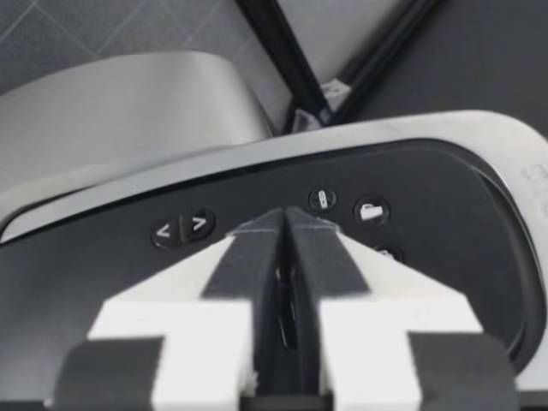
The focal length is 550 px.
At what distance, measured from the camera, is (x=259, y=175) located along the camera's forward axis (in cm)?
17.7

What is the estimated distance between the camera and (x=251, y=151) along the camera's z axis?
0.599ft

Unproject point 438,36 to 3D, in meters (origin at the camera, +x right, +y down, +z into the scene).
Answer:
(0.128, -0.145, 0.475)

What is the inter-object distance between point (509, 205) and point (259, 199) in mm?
76

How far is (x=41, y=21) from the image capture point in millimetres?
276

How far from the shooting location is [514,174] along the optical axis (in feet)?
0.55

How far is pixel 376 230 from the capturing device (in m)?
0.16

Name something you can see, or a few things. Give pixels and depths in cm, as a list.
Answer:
- black button panel (128,266): 17.7 cm

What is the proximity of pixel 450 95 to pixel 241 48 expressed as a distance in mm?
181

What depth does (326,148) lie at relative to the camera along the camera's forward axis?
0.584 ft

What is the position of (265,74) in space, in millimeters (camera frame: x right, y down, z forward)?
(-20, -102, 435)

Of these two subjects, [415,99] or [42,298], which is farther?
[415,99]

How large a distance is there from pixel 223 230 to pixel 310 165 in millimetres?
34

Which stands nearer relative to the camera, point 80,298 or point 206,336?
point 206,336

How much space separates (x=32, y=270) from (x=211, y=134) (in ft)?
0.26

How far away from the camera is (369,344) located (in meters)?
0.06

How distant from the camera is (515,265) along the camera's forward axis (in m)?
0.16

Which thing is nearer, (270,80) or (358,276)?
(358,276)
